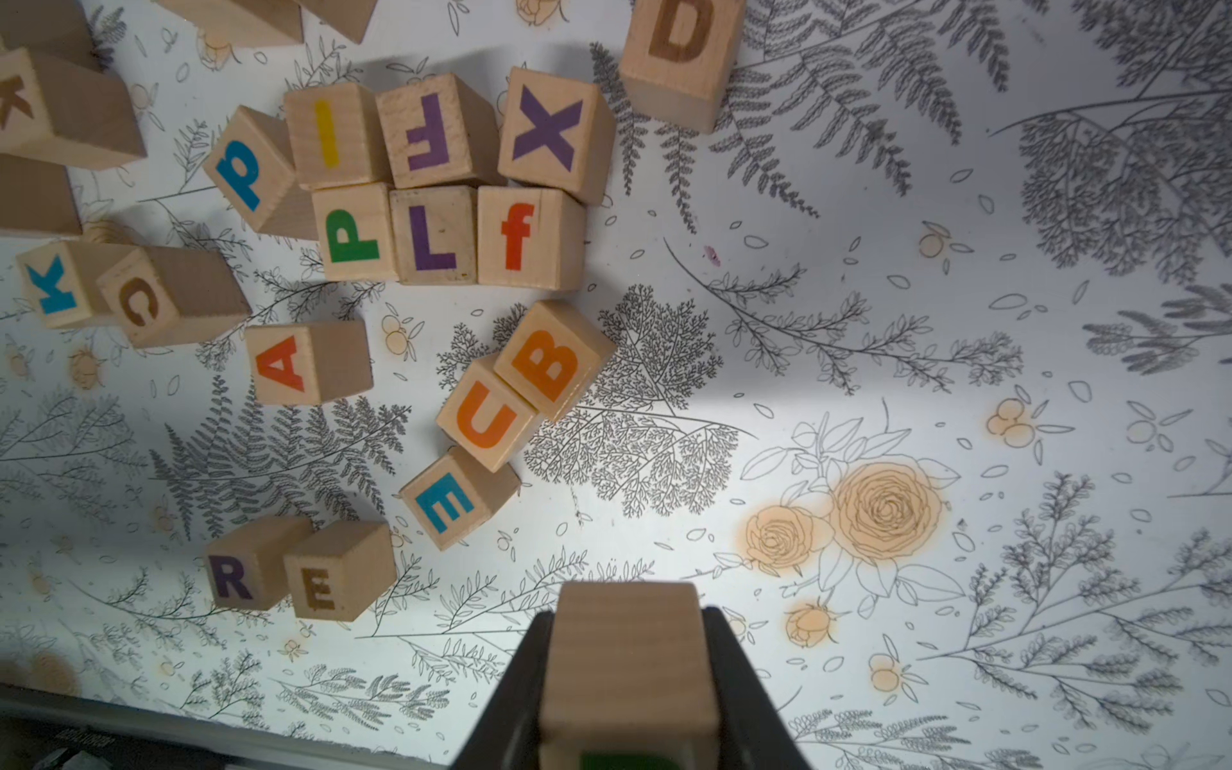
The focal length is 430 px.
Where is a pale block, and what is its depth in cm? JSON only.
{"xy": [485, 418], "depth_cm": 15.8}
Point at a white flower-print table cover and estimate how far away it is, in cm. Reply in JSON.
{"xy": [900, 428], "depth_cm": 16.2}
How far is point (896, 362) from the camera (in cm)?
15.8
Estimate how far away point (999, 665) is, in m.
0.17
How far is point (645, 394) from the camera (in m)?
0.18
